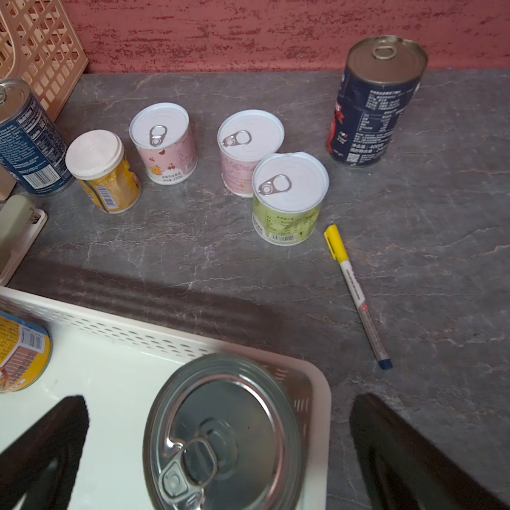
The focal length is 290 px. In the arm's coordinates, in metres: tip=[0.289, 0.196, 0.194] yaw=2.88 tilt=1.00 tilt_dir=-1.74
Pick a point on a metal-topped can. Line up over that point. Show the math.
Metal-topped can: at (226, 434)
Going straight down, the gripper lands at: (235, 420)
Error right in the image: about -0.005 m
Error up in the image: about -0.007 m
Image right, in the arm's axes = (cos(yaw), sin(yaw)) = (cos(2.88), sin(2.88)) = (-0.966, 0.259)
Image up, in the arm's axes = (-sin(yaw), cos(yaw)) = (-0.259, -0.966)
Move = error right * image right + error up * image up = -0.005 * (-0.966, 0.259) + (-0.007) * (-0.259, -0.966) = (0.007, 0.005) m
New position = tip + move = (0.289, 0.196) + (0.007, 0.005) = (0.296, 0.201) m
Distance to move = sqrt(0.007^2 + 0.005^2) = 0.009 m
Lined up already (within 0.02 m)? 0.009 < 0.02, so yes
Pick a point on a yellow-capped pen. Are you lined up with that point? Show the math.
Yellow-capped pen: at (356, 293)
Going straight down, the gripper lands at: (235, 420)
Error right in the image: about 0.114 m
Error up in the image: about 0.104 m
Image right, in the arm's axes = (cos(yaw), sin(yaw)) = (cos(2.88), sin(2.88)) = (-0.966, 0.259)
Image up, in the arm's axes = (-sin(yaw), cos(yaw)) = (-0.259, -0.966)
Move = error right * image right + error up * image up = 0.114 * (-0.966, 0.259) + 0.104 * (-0.259, -0.966) = (-0.137, -0.071) m
New position = tip + move = (0.289, 0.196) + (-0.137, -0.071) = (0.152, 0.125) m
Distance to move = sqrt((-0.137)^2 + (-0.071)^2) = 0.154 m
Lined up (within 0.02 m)? 0.154 >= 0.02, so no
